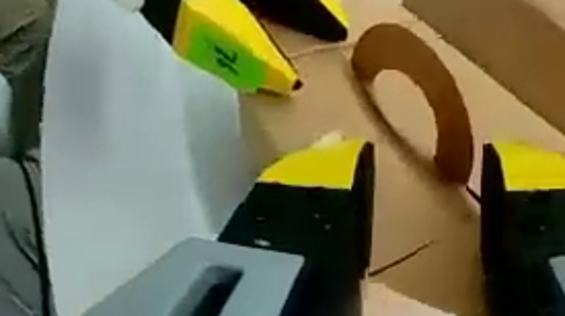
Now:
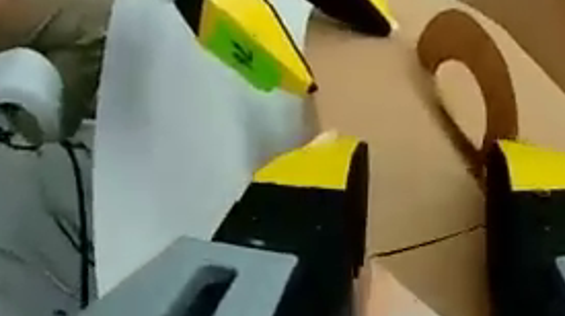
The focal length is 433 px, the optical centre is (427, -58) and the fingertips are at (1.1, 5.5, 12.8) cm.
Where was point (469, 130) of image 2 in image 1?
[416, 141]
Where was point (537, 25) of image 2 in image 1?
[482, 34]
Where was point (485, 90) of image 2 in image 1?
[432, 99]
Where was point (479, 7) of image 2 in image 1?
[421, 15]
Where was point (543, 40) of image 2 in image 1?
[489, 49]
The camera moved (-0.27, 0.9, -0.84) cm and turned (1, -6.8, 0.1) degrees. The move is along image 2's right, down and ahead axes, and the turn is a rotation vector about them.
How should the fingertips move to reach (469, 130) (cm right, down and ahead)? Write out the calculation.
Match in image 1: (416, 141)
Lens distortion: too large to triangulate
Depth by eye ≈ 13.5 cm
Right of the camera ≈ 1.4 cm
Down from the camera ≈ 6.3 cm
From the fingertips = (right, down, depth) - fingertips = (1.4, 6.3, 13.5) - (1.1, 5.5, 12.8) = (0.3, 0.8, 0.7) cm
Would the fingertips close on that exact spot? maybe
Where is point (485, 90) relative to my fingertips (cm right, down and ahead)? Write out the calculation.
Match in image 1: (432, 99)
Lens distortion: too large to triangulate
Depth by eye ≈ 13.9 cm
Right of the camera ≈ 2.0 cm
Down from the camera ≈ 5.0 cm
From the fingertips = (right, down, depth) - fingertips = (2.0, 5.0, 13.9) - (1.1, 5.5, 12.8) = (0.9, -0.5, 1.1) cm
Would the fingertips close on that exact spot? maybe
